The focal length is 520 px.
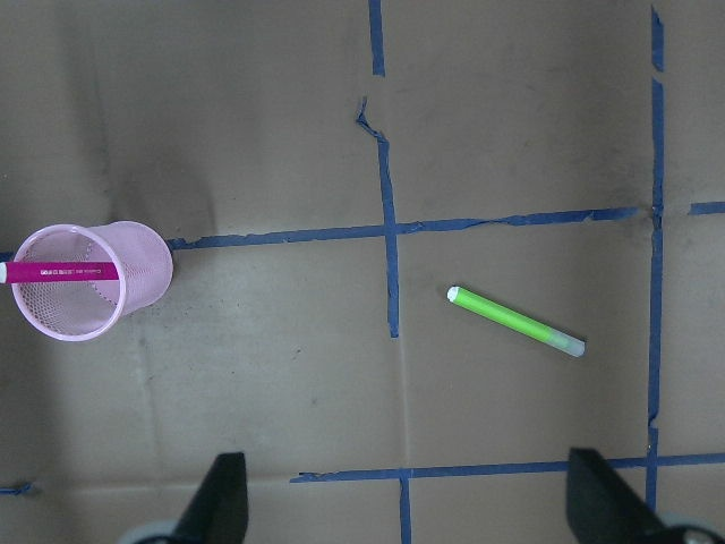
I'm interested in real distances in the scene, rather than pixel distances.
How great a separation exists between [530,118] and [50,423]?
543 mm

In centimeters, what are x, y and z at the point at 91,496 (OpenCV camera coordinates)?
(-28.2, 23.2, 52.9)

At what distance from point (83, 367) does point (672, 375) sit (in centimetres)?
56.2

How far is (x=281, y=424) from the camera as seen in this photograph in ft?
1.67

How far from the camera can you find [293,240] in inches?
18.97

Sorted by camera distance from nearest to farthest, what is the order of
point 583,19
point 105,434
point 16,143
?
point 583,19 → point 16,143 → point 105,434

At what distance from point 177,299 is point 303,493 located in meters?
0.23

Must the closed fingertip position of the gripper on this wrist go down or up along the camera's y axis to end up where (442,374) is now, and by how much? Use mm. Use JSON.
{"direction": "down", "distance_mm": 41}

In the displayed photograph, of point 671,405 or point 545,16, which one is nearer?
point 545,16

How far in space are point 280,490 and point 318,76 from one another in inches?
15.60

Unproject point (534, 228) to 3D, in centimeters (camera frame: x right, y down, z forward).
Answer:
(14.9, -3.6, 47.2)

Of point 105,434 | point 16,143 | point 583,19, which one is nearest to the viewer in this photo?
point 583,19

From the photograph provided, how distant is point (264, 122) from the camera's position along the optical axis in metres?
0.47

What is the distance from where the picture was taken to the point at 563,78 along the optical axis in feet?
1.48

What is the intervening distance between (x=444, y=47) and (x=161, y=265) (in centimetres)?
31.2

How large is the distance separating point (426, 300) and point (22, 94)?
1.351 ft

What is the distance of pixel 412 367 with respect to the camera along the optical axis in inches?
19.56

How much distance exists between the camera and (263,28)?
45.4 cm

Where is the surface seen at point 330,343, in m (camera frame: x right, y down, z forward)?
(-0.037, 0.072, 0.496)

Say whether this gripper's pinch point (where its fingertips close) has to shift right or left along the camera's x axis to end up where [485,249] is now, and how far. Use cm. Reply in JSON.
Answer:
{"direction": "right", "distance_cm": 9.5}

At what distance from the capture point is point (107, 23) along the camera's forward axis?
457mm

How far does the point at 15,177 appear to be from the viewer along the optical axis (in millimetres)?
481

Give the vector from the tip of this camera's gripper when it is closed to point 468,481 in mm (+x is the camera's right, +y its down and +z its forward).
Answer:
(86, 148, 353)

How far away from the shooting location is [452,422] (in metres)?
0.50

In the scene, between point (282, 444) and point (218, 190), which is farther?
point (282, 444)

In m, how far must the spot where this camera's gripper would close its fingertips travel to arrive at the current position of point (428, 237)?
0.33
